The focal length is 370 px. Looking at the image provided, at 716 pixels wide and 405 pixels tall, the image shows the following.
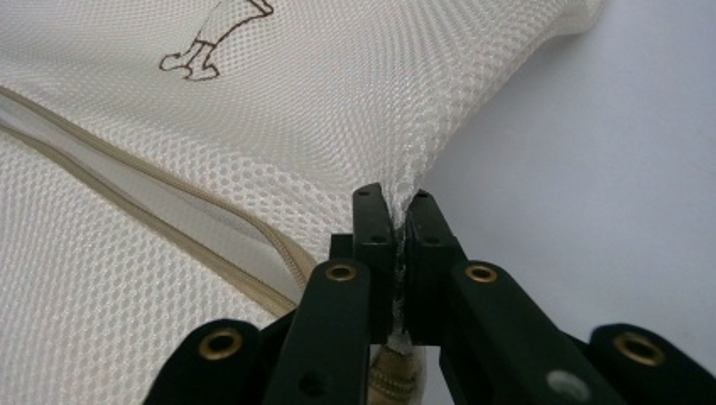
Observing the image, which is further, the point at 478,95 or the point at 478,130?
the point at 478,130

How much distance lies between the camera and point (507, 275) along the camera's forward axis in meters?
0.07

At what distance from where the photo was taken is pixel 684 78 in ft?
0.63

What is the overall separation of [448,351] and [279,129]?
0.14m

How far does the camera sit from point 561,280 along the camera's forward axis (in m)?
0.15

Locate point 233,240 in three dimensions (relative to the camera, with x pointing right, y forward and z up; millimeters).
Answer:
(-48, 142, -15)

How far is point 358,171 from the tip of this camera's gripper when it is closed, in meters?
0.04

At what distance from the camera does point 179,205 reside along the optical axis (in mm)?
156

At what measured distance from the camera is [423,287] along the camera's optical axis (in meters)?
0.08

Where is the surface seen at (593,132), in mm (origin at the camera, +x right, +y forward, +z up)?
(120, 185, 35)

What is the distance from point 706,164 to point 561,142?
0.06 meters

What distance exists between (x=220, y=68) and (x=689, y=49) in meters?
0.27

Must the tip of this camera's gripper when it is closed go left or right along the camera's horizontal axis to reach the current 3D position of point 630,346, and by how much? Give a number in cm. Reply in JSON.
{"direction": "right", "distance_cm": 3.5}

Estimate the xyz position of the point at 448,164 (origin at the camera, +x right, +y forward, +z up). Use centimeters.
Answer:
(4.7, 18.9, 1.9)

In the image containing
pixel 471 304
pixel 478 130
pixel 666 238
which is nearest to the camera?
pixel 471 304

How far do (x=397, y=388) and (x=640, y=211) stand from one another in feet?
0.47

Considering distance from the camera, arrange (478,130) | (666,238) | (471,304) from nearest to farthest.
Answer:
(471,304), (666,238), (478,130)

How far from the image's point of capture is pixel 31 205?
0.567 feet

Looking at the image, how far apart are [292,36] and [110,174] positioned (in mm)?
124

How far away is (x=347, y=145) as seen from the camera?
0.534 feet

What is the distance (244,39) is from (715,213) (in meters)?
0.26

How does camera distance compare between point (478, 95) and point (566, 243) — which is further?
point (566, 243)

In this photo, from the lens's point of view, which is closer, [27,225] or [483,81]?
[483,81]

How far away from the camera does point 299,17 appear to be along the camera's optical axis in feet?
0.73

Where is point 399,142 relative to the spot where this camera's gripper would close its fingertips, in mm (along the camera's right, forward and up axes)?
(6, 20, 28)

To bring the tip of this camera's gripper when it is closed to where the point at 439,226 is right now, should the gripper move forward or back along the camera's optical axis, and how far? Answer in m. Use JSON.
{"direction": "back", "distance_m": 0.027}

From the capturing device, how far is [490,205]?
0.17 metres
